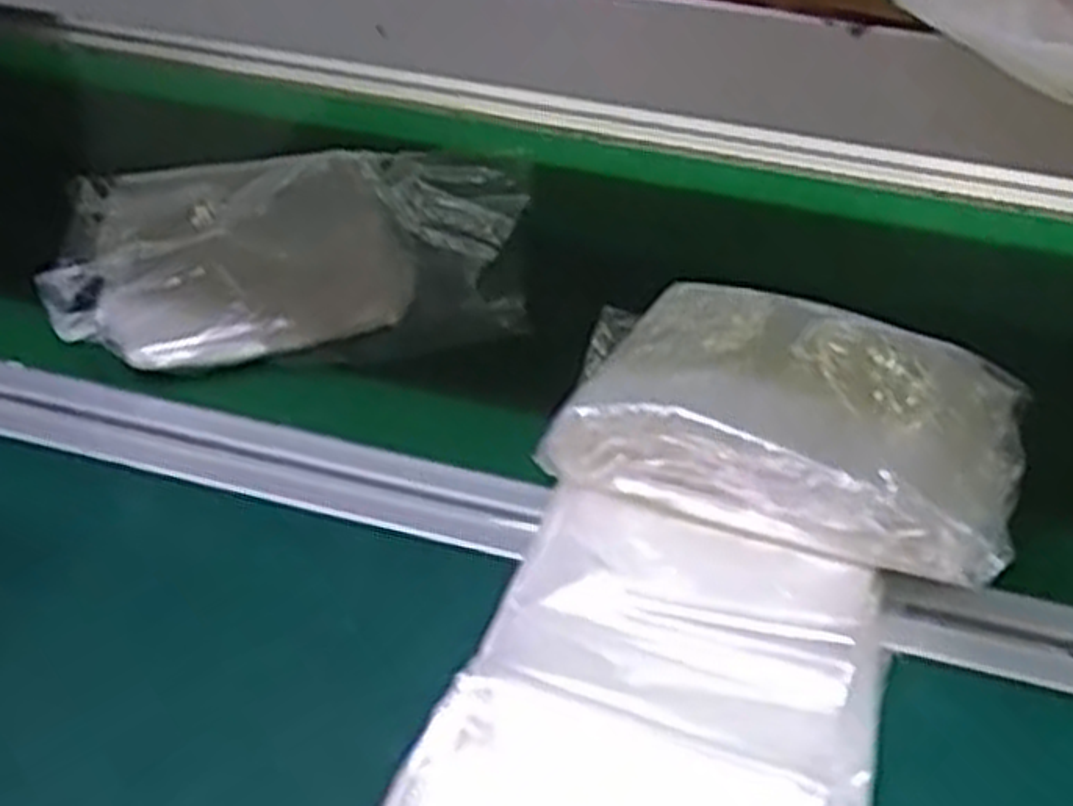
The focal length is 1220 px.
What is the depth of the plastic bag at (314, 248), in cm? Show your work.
Opposite edges: (34, 279), (516, 254)
True span ≈ 23.6 cm
Span in the image = √((516 - 34)² + (279 - 254)²) = 483 px
Depth = focal length × true span / span in the image = 1220 × 23.6 / 483 = 59.6 cm
